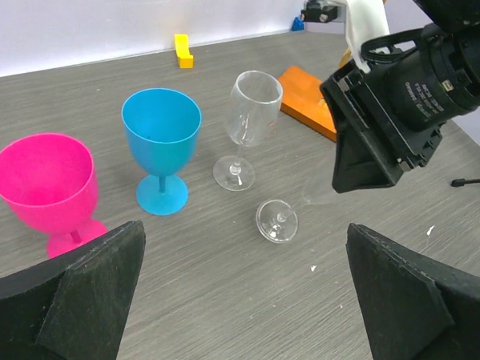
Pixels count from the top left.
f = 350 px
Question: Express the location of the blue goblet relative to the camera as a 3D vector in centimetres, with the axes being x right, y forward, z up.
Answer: -11.0, 41.9, 8.9

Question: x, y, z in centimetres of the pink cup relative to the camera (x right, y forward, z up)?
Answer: -22.1, 36.9, 0.6

